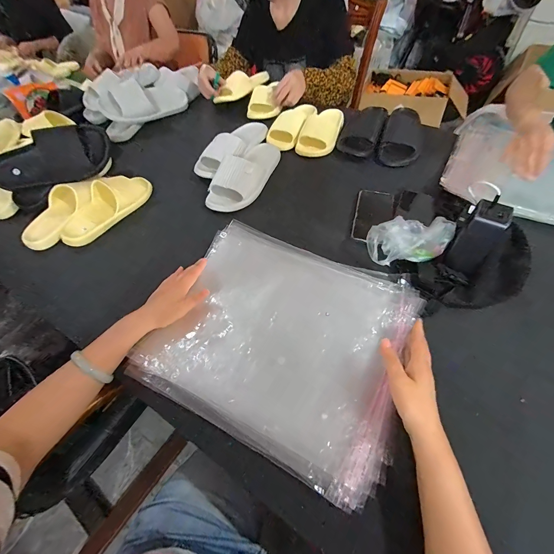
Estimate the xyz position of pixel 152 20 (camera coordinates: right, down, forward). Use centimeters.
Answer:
(-58.9, -120.9, 131.7)

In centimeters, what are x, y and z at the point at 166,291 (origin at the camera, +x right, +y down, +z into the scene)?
(-19.7, 2.6, 49.6)

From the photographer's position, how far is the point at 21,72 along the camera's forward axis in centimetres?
140.1

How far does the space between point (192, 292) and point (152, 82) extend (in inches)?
38.16

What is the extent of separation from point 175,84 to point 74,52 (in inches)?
61.61

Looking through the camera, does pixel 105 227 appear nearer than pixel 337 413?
No

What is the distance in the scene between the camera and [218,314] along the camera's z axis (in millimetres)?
482

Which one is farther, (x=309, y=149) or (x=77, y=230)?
(x=309, y=149)

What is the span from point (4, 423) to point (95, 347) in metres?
0.123

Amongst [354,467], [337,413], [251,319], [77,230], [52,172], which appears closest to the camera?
[354,467]

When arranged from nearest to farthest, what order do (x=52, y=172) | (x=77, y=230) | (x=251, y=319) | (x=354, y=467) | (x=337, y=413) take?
(x=354, y=467), (x=337, y=413), (x=251, y=319), (x=77, y=230), (x=52, y=172)

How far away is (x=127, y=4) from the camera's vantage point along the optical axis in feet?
4.169

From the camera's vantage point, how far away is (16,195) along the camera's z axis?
2.236ft

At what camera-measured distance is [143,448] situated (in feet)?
3.558

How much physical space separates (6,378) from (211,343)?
2.546 feet

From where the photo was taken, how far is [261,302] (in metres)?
0.487

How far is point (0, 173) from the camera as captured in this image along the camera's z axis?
0.644m

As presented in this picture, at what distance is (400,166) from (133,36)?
4.692 ft

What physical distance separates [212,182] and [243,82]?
52.3cm

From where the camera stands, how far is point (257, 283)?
20.02 inches

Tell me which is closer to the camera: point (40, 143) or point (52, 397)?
point (52, 397)

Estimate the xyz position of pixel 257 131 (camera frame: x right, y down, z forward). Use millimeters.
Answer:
(-57, -436, 836)

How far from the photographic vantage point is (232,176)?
2.141 feet
